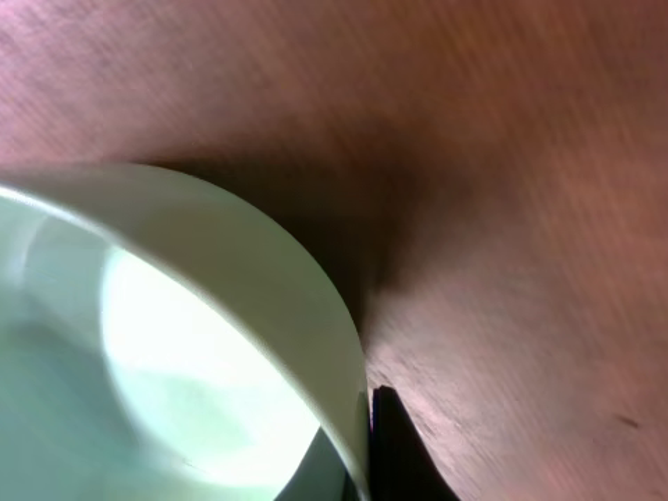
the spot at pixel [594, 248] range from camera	0.09 meters
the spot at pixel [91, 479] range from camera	0.13 meters
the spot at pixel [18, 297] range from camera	0.12 meters
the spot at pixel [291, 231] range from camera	0.10 meters
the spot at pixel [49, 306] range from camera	0.13 meters
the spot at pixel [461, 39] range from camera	0.08 meters
